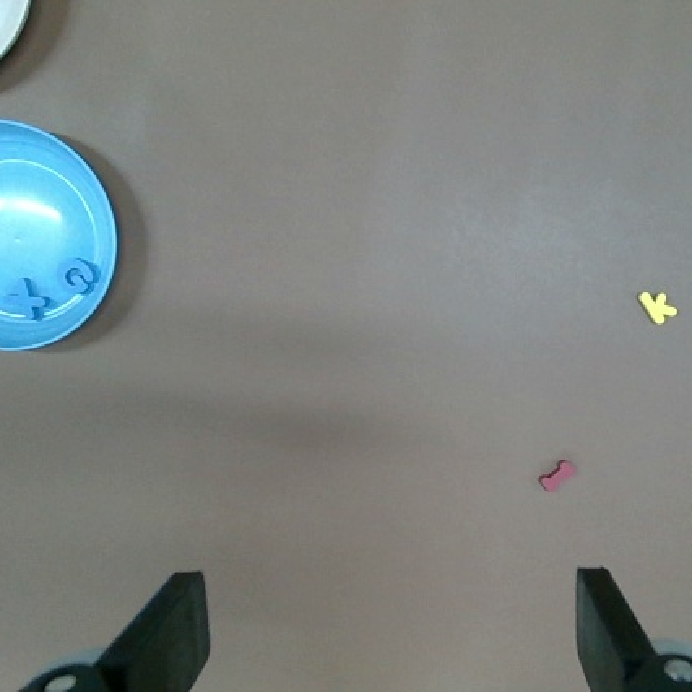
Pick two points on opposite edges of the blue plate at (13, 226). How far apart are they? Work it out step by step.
True span ~ 19.8 cm
Edge pixels: (13, 122), (13, 350)
Span in the image = 350 - 122 = 228 px
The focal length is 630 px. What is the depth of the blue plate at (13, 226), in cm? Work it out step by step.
Distance = focal length * true span / span in the image = 630 * 19.8 / 228 = 54.7 cm
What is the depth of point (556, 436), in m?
0.598
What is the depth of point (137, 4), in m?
0.550
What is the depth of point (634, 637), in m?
0.115
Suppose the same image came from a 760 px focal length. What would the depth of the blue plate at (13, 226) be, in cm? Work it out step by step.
Distance = focal length * true span / span in the image = 760 * 19.8 / 228 = 66.0 cm
